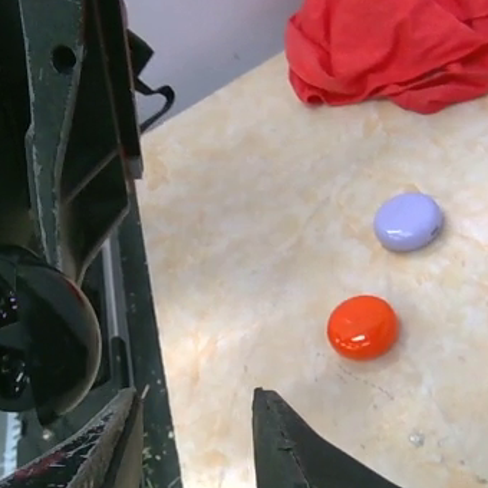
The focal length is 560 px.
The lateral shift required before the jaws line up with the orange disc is 4 inches to the right.
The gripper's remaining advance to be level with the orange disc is 7 inches.
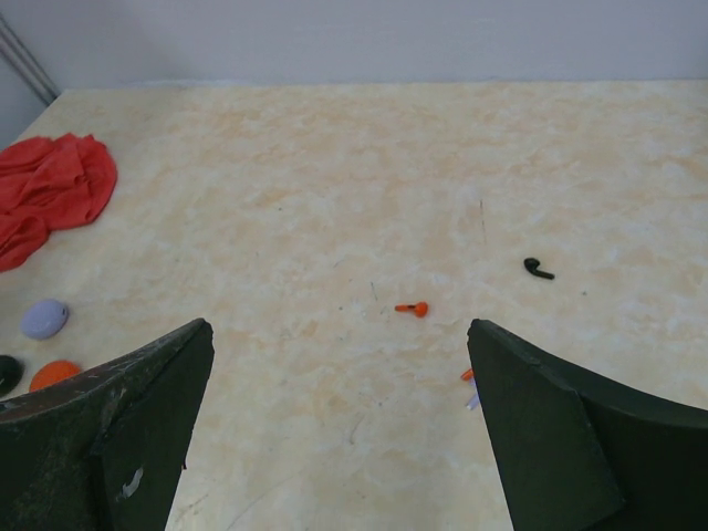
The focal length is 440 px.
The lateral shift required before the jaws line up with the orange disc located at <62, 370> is 12 inches to the left.
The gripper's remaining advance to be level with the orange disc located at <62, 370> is 5 inches.
